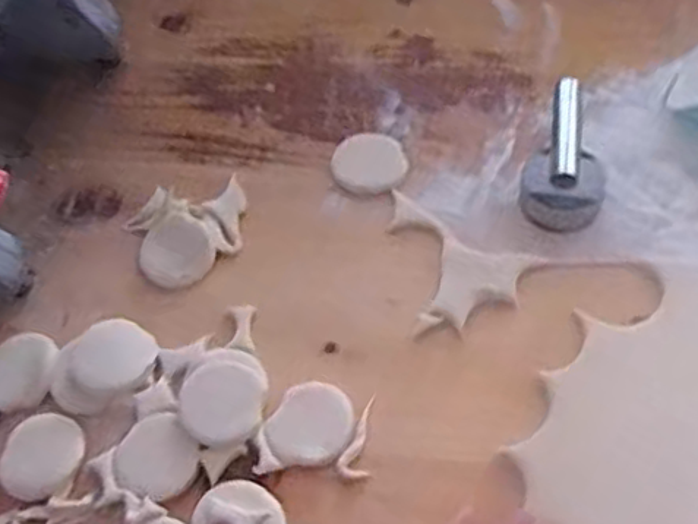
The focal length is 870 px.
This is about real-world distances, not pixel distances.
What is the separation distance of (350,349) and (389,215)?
0.469 ft

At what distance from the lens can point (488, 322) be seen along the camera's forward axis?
0.754 meters

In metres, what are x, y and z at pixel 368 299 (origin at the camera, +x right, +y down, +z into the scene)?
(0.017, 0.034, 0.782)

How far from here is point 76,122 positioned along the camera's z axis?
90.7 centimetres

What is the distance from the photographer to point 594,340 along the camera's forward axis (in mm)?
725

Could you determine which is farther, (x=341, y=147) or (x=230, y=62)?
(x=230, y=62)

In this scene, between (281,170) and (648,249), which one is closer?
(648,249)

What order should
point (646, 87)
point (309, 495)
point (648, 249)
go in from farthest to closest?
point (646, 87)
point (648, 249)
point (309, 495)

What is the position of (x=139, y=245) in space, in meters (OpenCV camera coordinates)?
(-0.197, -0.016, 0.832)

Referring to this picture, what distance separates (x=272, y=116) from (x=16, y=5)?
265 millimetres

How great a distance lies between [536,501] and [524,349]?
127 millimetres

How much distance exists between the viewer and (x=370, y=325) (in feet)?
2.525

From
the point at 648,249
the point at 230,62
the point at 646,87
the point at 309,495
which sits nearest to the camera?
the point at 309,495

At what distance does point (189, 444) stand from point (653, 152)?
505mm

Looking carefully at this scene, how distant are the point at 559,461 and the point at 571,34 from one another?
47.6 cm

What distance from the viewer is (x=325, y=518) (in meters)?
0.687

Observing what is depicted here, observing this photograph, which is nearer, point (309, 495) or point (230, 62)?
point (309, 495)

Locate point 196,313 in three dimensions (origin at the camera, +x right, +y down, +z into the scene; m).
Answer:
(-0.137, 0.047, 0.792)

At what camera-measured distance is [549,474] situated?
688 millimetres

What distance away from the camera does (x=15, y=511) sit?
709 mm

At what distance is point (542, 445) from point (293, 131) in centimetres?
41.0

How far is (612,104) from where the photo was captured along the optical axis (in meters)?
0.865

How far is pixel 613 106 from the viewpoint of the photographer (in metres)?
0.863
